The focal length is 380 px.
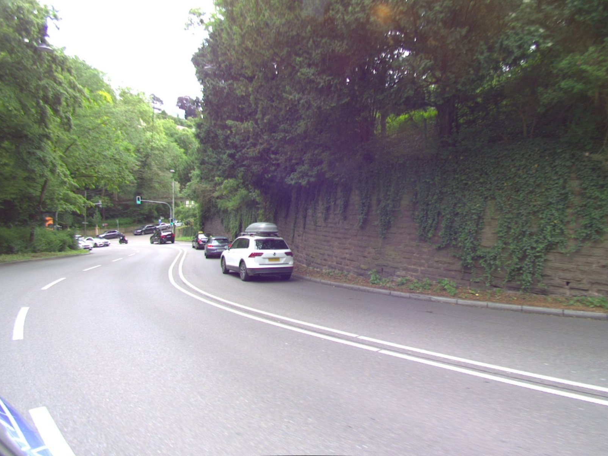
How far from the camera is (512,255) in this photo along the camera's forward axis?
8.81 metres

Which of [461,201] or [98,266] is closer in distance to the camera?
[461,201]

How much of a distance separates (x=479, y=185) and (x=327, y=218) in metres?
6.18

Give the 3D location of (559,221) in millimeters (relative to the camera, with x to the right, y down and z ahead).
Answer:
(5553, -129, 8144)

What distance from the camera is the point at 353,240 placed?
42.6ft

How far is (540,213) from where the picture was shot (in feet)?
27.7

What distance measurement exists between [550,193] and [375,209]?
495cm

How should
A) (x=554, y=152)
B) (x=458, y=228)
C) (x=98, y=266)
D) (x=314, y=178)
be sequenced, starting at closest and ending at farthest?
(x=554, y=152), (x=458, y=228), (x=314, y=178), (x=98, y=266)

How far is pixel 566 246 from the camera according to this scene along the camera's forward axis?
8.02 metres

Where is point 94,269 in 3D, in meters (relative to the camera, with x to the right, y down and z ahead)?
(-9.39, 1.80, 17.14)

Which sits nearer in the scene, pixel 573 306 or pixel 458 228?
pixel 573 306

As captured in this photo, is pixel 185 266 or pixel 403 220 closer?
pixel 403 220

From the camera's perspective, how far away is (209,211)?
48.7 m

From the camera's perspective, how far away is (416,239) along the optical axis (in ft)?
35.5

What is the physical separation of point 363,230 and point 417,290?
10.3 ft

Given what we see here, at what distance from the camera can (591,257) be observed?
7.79 metres

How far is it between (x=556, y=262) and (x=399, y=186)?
458cm

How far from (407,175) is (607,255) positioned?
5188mm

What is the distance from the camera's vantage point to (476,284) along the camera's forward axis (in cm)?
939

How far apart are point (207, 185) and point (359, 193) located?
37705 millimetres

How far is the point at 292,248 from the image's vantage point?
12.9 metres

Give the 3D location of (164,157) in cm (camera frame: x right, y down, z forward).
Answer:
(-2725, -1341, 7481)

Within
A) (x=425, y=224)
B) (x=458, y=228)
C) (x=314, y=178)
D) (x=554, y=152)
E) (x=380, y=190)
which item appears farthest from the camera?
(x=314, y=178)
